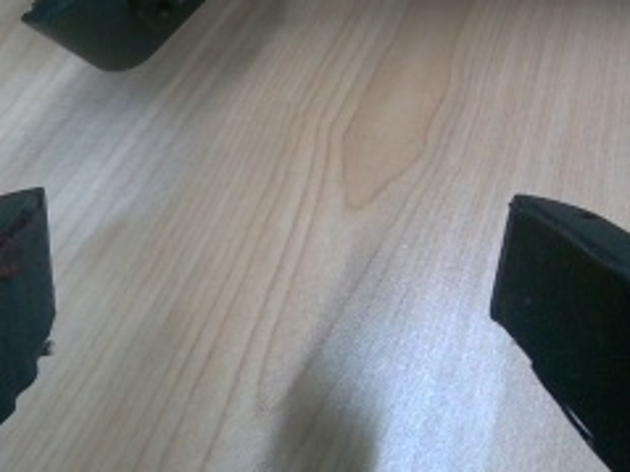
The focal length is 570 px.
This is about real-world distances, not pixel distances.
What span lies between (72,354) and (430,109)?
0.410ft

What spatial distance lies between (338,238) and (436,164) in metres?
0.041

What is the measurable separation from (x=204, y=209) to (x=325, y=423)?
0.189ft

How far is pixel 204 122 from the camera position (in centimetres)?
15.6

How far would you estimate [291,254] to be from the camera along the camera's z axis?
0.142 m

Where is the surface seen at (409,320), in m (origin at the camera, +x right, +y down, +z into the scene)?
(0.022, 0.020, 0.141)

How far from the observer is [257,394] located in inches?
4.83

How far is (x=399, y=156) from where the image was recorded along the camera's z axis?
167mm

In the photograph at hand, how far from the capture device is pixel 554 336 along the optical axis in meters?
0.091

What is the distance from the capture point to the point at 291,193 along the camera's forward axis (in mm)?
151

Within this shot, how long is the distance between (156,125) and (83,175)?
0.084ft

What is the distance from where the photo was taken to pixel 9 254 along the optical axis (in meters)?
0.072

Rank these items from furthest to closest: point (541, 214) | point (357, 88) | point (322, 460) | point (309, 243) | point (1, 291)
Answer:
1. point (357, 88)
2. point (309, 243)
3. point (322, 460)
4. point (541, 214)
5. point (1, 291)

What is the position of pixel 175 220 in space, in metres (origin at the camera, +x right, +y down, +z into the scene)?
(-0.035, -0.004, 0.138)

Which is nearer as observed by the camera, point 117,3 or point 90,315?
point 117,3

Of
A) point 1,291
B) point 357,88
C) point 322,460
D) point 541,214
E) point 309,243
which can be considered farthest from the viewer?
point 357,88

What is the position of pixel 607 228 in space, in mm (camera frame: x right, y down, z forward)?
(42, -1, 91)

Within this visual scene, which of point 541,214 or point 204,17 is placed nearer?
point 541,214

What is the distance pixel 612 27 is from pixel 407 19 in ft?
0.262

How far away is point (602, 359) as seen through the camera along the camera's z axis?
0.083m

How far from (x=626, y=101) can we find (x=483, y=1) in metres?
0.058

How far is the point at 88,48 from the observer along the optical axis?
0.341 ft
